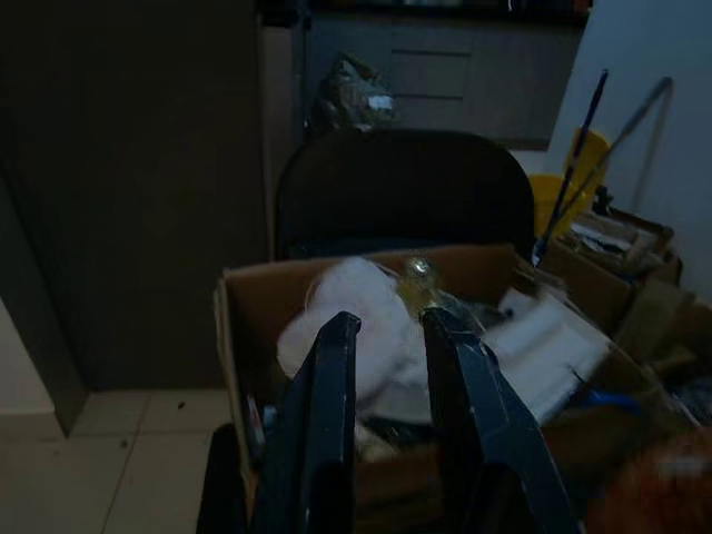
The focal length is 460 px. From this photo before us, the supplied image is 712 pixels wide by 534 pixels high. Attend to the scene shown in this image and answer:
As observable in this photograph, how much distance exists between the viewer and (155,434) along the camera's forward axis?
1.032m

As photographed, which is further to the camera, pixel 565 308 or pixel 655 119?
pixel 655 119

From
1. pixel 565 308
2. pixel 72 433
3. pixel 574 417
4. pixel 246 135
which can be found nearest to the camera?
pixel 574 417

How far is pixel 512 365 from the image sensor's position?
0.512 metres

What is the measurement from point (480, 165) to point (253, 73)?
401 millimetres

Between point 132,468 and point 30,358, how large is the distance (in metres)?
0.308

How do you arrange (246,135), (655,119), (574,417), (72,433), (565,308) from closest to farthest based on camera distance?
(574,417) < (565,308) < (246,135) < (72,433) < (655,119)

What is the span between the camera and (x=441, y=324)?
0.324 feet

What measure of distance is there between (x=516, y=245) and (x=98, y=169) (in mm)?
735

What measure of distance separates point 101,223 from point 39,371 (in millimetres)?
335

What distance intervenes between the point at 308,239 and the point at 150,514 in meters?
0.643

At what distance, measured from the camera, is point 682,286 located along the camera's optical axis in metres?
1.230

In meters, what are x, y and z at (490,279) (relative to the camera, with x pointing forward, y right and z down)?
(0.717, 0.205, 0.017)

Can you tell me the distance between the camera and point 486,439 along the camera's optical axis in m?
0.067

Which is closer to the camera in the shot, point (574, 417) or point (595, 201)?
point (574, 417)

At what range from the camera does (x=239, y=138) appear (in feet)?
2.628

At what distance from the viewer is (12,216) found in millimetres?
820

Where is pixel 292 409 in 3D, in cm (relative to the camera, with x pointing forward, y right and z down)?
(7.3, -1.1, 2.3)

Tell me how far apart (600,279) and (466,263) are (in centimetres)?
66.4

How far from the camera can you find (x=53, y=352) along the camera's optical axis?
0.944m

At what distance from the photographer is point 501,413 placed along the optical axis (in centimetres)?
7.0

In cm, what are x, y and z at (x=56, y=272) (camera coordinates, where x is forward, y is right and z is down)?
(90.4, -61.1, 0.6)

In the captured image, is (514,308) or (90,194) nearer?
(514,308)
